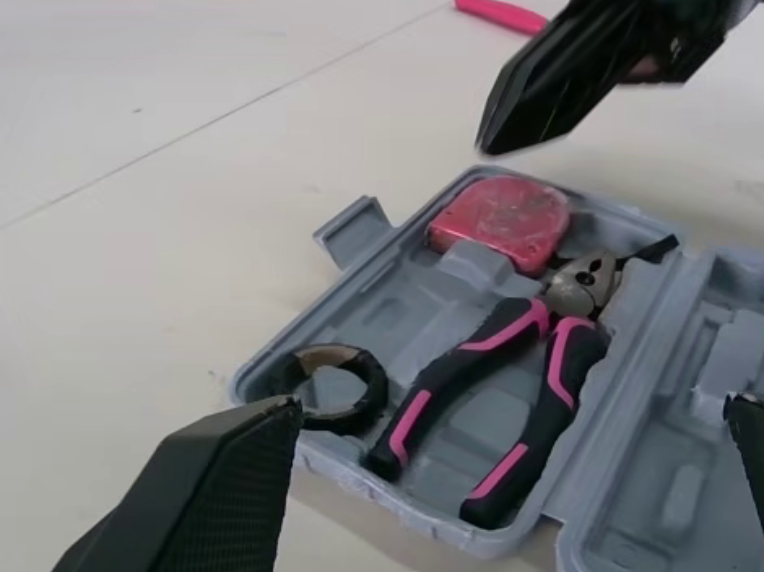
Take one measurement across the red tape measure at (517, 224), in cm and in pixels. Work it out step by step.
True size: about 5.9 cm
Edge pixels: (447, 205), (563, 237)
Size in the image = sqrt((563 - 447)^2 + (237 - 205)^2) = 120 px
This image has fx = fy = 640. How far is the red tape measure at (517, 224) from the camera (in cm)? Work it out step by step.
Distance = focal length * true size / size in the image = 640 * 5.9 / 120 = 31.5 cm
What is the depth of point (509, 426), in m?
0.24
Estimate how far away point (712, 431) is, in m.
0.23
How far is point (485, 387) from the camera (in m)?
0.25
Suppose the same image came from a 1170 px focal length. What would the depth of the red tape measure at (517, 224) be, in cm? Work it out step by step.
Distance = focal length * true size / size in the image = 1170 * 5.9 / 120 = 57.5 cm
